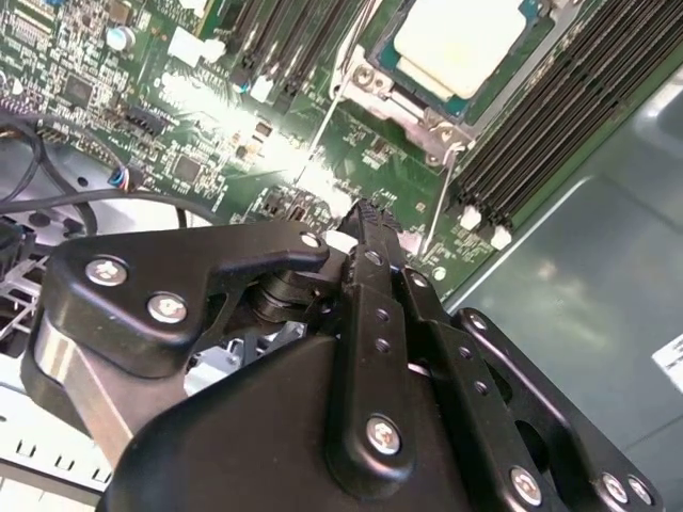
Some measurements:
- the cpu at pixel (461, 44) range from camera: 0.17 m
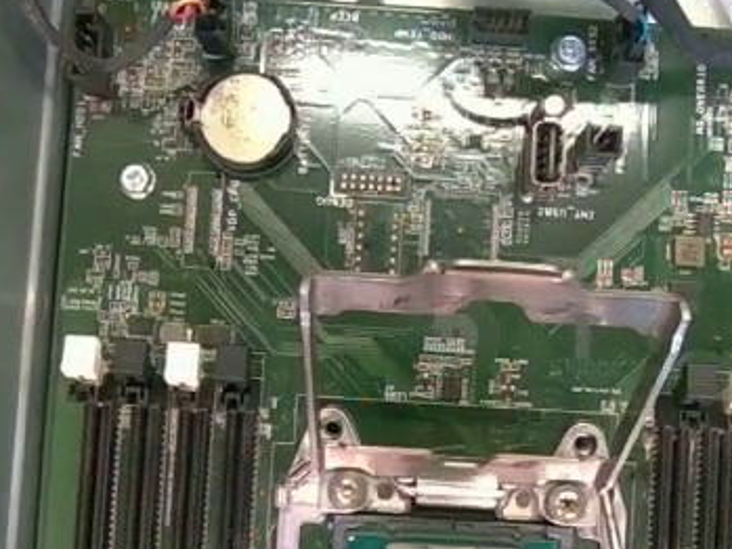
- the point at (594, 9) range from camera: 0.20 m
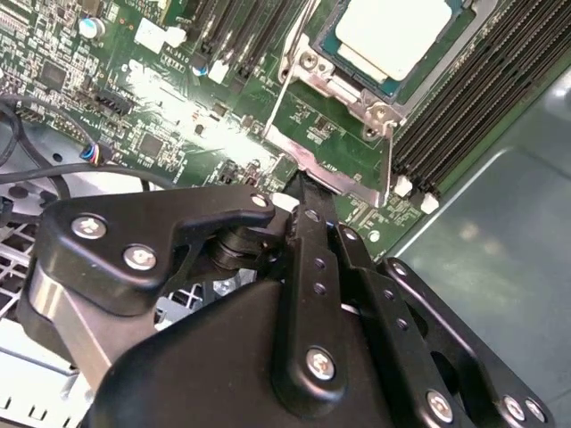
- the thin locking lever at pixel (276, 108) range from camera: 0.19 m
